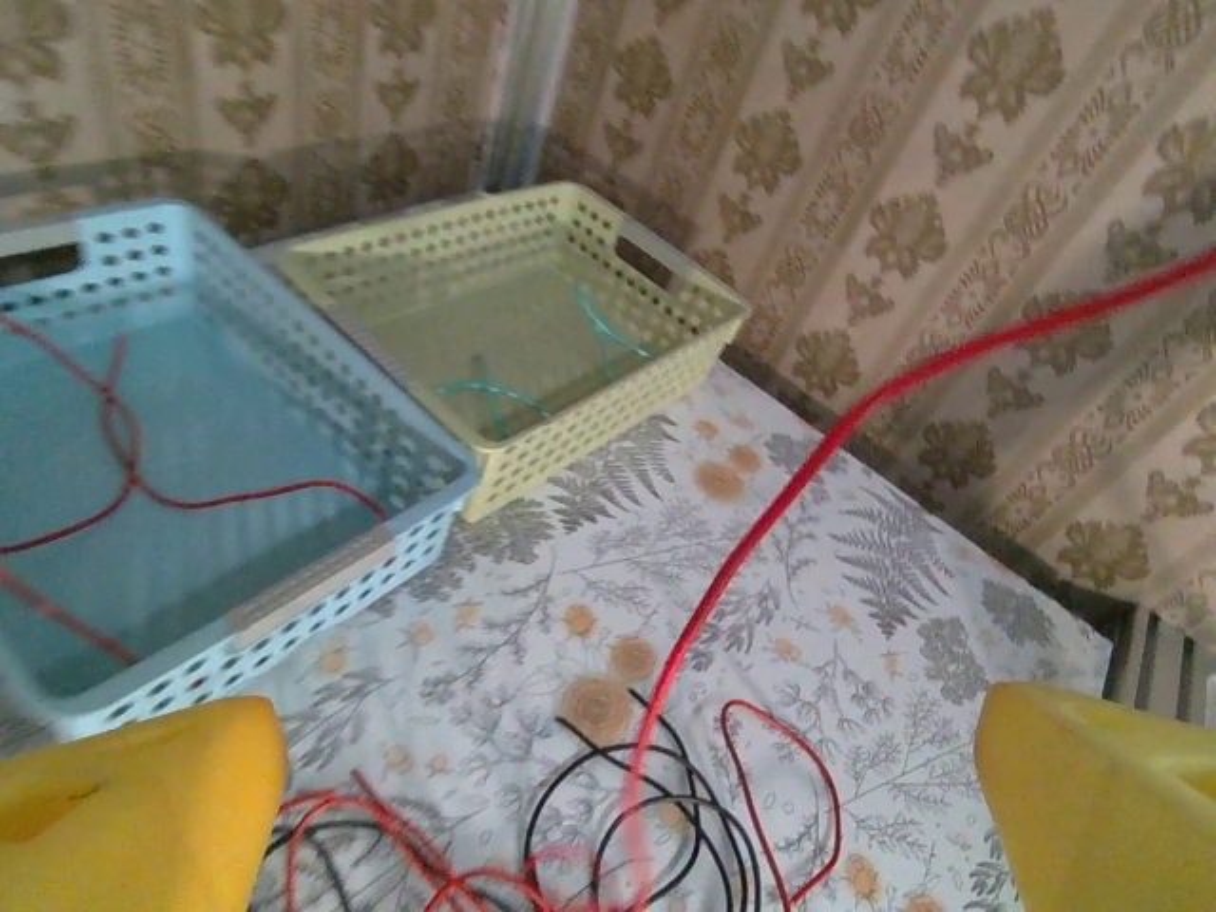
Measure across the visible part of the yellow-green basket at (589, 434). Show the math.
True size: about 21.8 cm
Opposite edges: (452, 205), (620, 431)
Size in the image = sqrt((620 - 452)^2 + (431 - 205)^2) = 282 px
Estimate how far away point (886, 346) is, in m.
0.648
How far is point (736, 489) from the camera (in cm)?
56.2
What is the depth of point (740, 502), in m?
0.553
